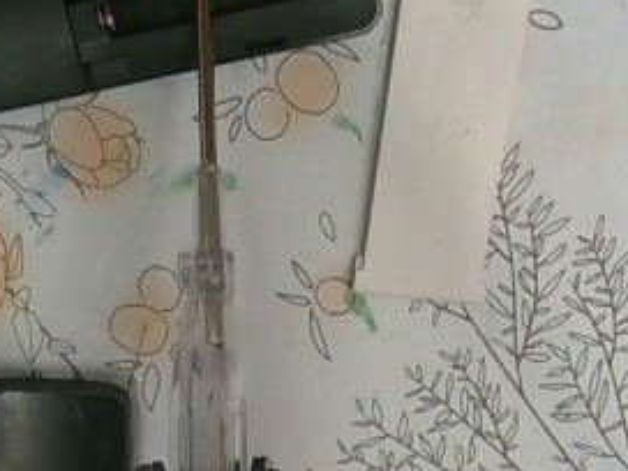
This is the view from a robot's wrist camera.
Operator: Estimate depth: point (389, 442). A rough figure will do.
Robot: Approximately 197 millimeters
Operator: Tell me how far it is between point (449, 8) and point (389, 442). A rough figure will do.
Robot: Approximately 89 millimeters
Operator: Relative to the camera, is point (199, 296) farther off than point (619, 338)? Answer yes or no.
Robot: No
